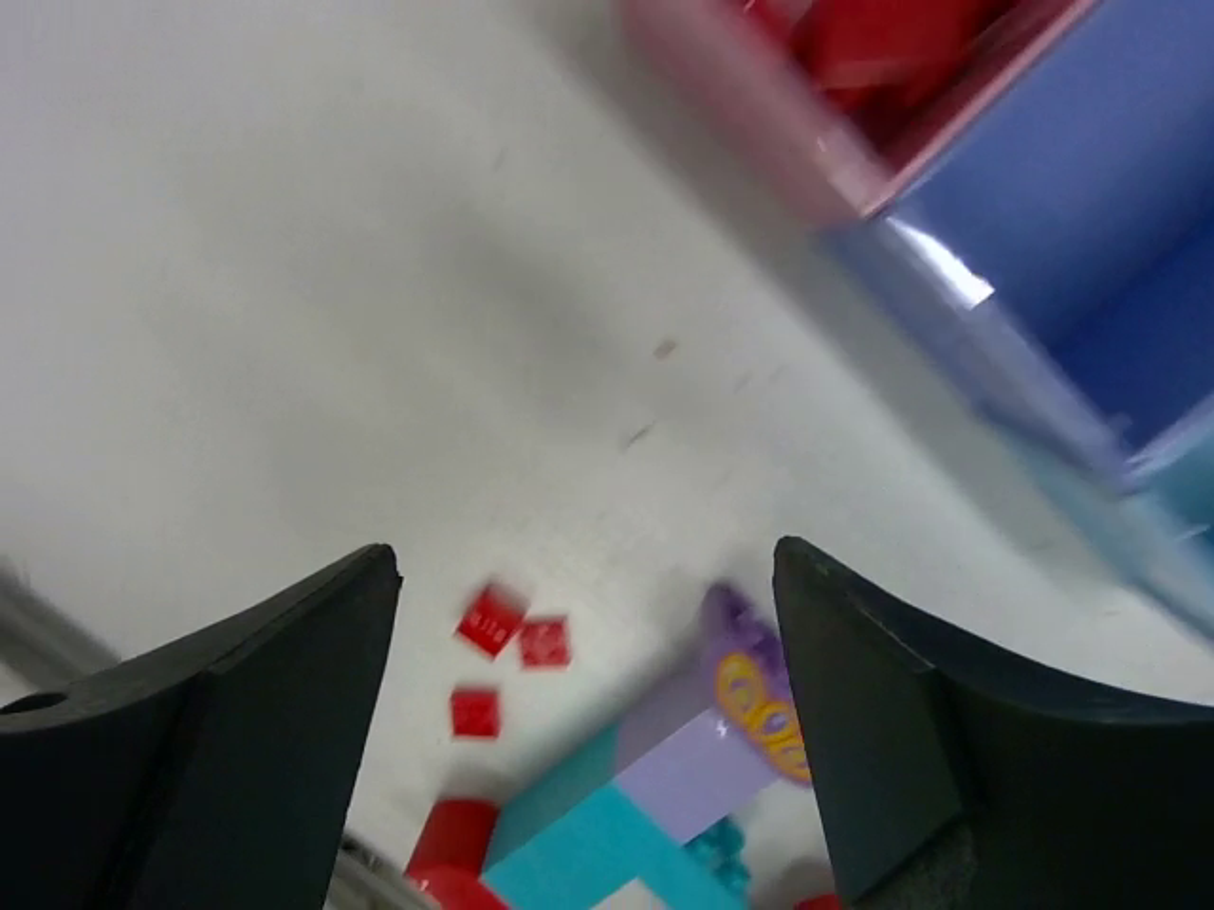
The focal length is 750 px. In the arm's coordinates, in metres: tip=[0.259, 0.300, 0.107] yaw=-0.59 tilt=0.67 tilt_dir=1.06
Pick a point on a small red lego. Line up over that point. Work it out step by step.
Small red lego: at (545, 636)
Spot straight below the gripper: (612, 469)
Gap right in the picture ≈ -0.023 m
Gap up in the picture ≈ -0.056 m
Picture right, in the arm's axes = (cos(yaw), sin(yaw)) = (cos(-0.59), sin(-0.59)) = (0.831, -0.556)
Picture up, in the arm's axes = (-sin(yaw), cos(yaw)) = (0.556, 0.831)
Move = gap right × picture right + gap up × picture up = -0.023 × (0.831, -0.556) + (-0.056) × (0.556, 0.831) = (-0.050, -0.034) m
Goal = tip + move = (0.259, 0.300) + (-0.050, -0.034) = (0.209, 0.266) m
Length of the move = √((-0.050)² + (-0.034)²) = 0.060 m
Lined up before the move (within 0.02 m)? 0.060 ≥ 0.02, so no
